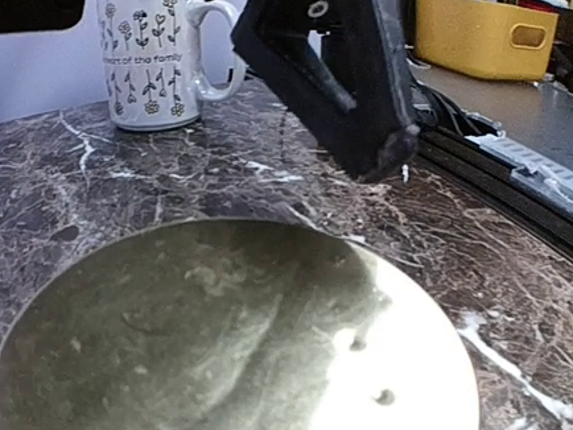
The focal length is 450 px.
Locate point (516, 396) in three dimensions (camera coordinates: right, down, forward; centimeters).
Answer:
(8.5, 6.3, 14.2)

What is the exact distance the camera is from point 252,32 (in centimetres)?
12.3

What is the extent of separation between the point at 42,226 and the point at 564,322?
0.27 metres

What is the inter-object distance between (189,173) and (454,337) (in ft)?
0.79

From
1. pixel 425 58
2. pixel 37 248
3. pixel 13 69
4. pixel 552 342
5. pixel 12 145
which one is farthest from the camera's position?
pixel 425 58

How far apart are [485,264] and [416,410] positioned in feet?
0.56

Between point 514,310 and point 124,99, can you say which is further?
point 124,99

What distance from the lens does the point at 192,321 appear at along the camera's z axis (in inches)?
2.95

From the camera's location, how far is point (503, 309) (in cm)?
18.4

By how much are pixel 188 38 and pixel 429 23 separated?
44.8 cm

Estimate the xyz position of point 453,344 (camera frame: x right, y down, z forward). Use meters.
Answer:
(0.030, 0.022, 0.075)

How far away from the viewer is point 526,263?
8.49 inches

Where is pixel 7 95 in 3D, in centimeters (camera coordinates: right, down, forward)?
(-32.4, -14.9, 45.3)

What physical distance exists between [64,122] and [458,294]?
385mm

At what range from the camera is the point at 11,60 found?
1.452ft

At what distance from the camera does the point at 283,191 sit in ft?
0.89

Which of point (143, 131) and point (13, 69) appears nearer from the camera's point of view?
point (143, 131)

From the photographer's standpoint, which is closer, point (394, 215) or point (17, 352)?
point (17, 352)

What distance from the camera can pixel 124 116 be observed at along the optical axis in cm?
36.0

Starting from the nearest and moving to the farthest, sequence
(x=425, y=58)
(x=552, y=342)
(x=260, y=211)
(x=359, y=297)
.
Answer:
(x=359, y=297)
(x=552, y=342)
(x=260, y=211)
(x=425, y=58)

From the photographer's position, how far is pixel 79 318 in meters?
0.07

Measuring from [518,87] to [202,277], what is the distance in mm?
663

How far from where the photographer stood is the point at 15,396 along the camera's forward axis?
5.6 cm
